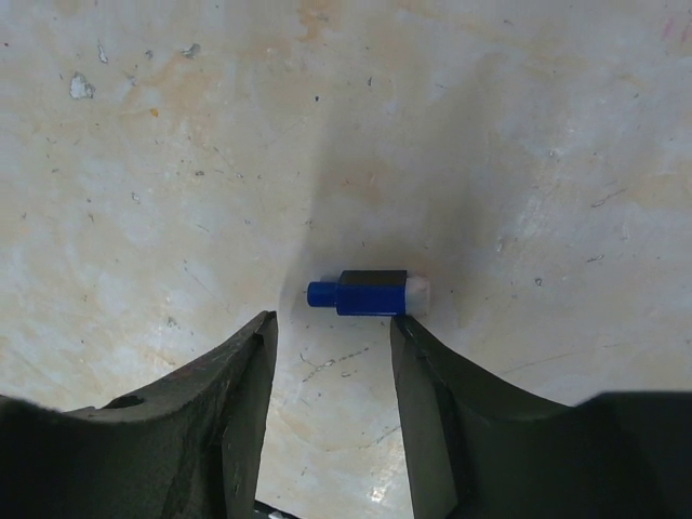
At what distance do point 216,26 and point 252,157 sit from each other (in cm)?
3.9

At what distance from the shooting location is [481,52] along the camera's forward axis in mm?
114

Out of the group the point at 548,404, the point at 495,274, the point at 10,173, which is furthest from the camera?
the point at 10,173

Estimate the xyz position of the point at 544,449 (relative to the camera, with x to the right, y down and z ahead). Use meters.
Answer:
(0.021, 0.020, 0.045)

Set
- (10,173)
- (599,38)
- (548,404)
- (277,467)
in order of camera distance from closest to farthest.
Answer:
1. (548,404)
2. (599,38)
3. (10,173)
4. (277,467)

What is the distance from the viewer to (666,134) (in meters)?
0.113

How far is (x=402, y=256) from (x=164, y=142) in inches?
3.50

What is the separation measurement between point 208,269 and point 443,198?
0.293ft

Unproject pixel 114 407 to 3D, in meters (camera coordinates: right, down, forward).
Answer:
(-0.040, 0.025, 0.072)

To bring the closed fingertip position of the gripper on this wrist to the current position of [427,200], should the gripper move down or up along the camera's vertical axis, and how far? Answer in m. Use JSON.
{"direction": "up", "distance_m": 0.040}

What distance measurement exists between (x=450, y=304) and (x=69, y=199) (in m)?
0.146

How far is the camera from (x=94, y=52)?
0.135 m

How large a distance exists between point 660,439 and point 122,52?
0.160 m

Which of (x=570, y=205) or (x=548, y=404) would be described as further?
(x=570, y=205)

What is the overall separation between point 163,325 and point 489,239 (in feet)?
0.430

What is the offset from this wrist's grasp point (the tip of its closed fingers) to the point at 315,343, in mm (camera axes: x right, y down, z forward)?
(-8, 11, 13)

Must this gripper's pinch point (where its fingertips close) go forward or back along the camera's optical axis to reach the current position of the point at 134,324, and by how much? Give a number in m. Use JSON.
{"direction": "forward", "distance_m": 0.028}

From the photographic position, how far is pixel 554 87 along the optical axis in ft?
0.374

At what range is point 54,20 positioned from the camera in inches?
5.23

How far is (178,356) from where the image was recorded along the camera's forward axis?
179mm

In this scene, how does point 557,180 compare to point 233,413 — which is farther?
point 557,180

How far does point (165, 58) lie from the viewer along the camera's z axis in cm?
13.1

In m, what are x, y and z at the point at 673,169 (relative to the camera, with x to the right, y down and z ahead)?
(0.091, -0.026, 0.116)

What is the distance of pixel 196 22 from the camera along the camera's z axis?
0.125 m

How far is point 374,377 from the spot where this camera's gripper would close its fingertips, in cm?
3.2

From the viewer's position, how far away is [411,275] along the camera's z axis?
0.144 m
